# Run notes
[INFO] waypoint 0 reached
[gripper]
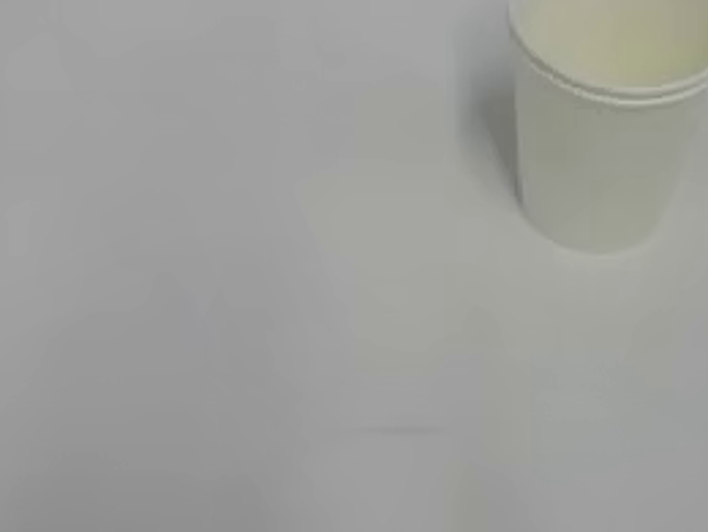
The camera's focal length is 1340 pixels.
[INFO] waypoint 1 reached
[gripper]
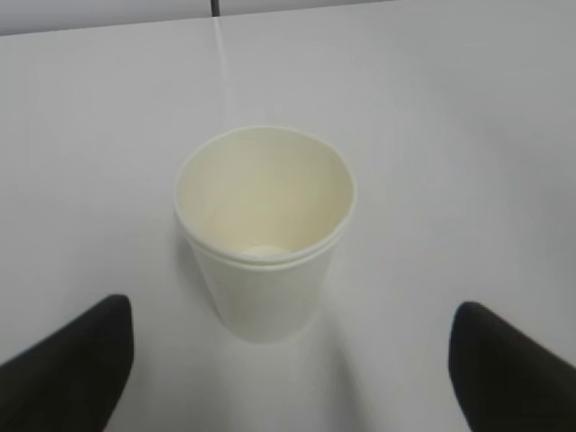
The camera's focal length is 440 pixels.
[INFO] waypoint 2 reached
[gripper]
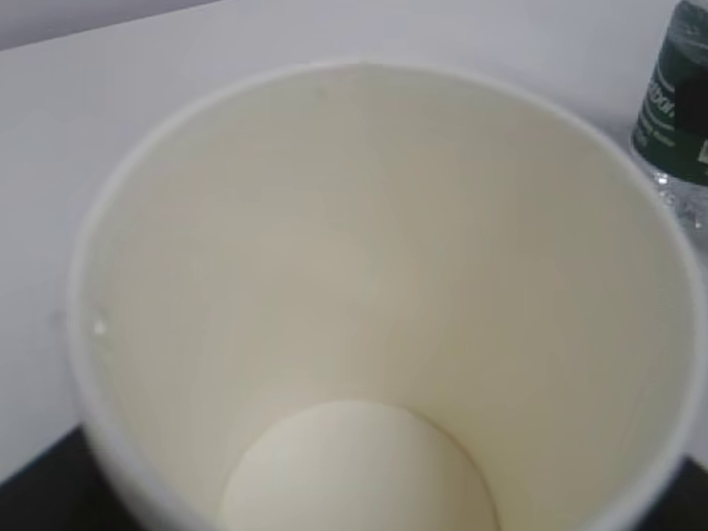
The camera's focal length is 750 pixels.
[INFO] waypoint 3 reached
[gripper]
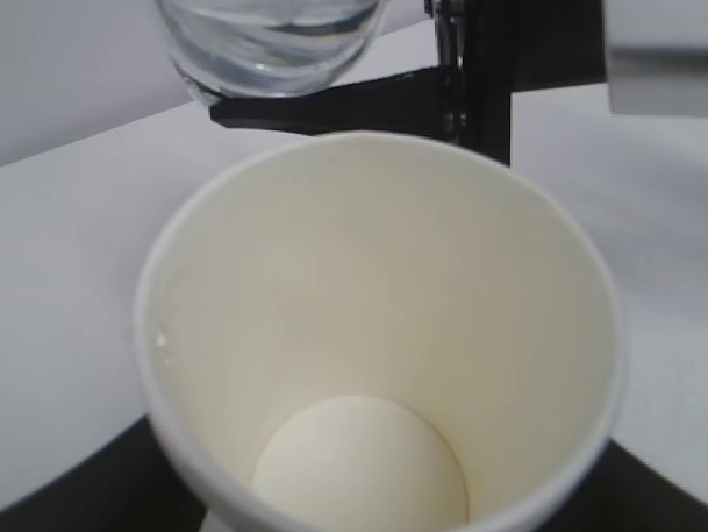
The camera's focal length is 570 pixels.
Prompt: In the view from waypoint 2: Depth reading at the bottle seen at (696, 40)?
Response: 25.6 cm

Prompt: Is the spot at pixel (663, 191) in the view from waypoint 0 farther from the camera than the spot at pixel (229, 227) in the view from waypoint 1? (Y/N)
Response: Y

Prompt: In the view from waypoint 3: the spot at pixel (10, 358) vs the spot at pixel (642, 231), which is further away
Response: The spot at pixel (642, 231)

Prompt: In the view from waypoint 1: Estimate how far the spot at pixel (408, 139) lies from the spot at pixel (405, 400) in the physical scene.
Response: 18.3 cm

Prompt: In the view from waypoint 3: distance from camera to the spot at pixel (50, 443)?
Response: 22.3 cm

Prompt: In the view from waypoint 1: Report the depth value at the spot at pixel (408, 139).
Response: 31.5 cm

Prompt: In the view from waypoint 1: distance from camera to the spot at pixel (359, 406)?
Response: 18.8 cm

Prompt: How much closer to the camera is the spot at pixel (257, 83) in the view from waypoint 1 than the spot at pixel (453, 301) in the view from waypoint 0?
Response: 6.8 cm

